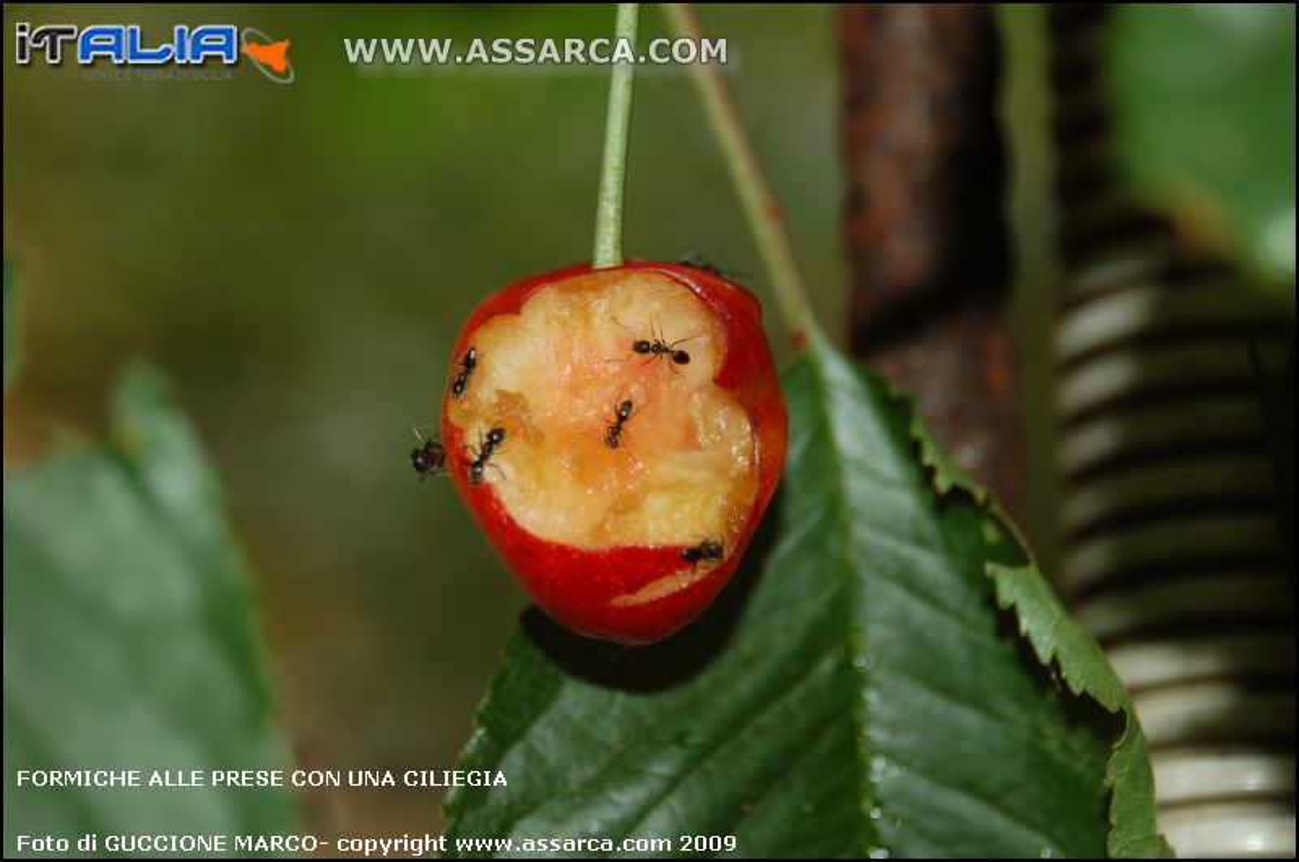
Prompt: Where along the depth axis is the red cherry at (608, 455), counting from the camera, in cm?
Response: 12.8

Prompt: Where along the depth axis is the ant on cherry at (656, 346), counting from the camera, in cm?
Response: 12.7

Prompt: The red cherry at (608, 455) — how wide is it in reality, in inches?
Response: 0.9

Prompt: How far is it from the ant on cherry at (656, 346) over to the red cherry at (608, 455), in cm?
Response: 0.8

